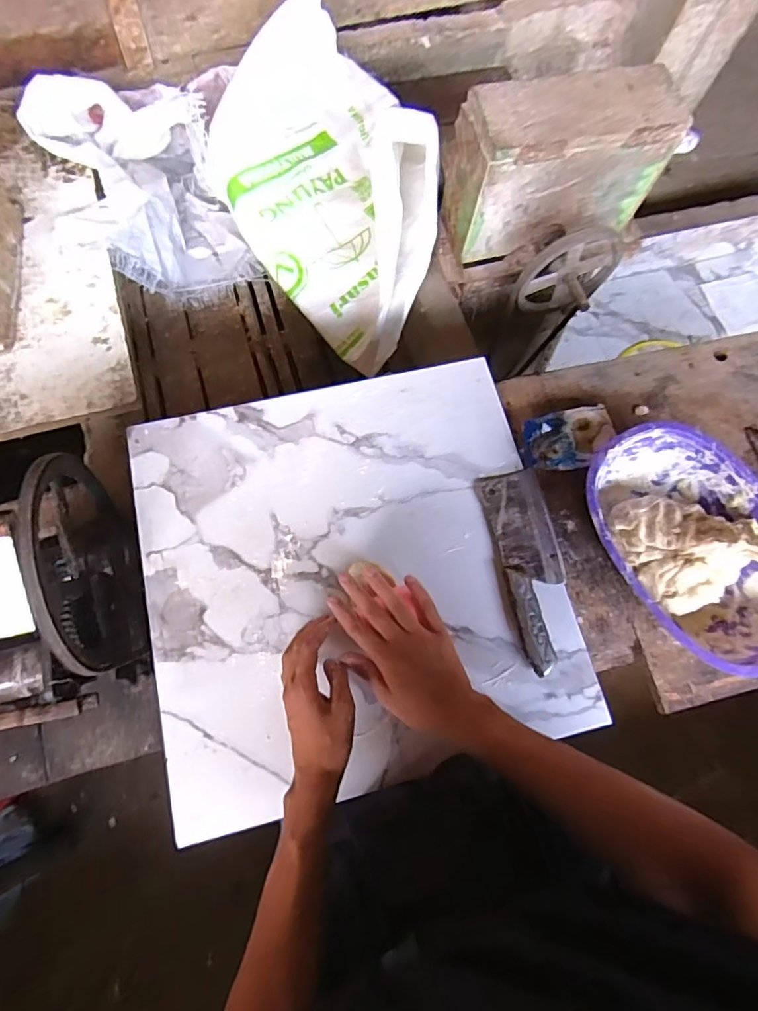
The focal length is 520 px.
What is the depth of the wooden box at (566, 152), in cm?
91.9
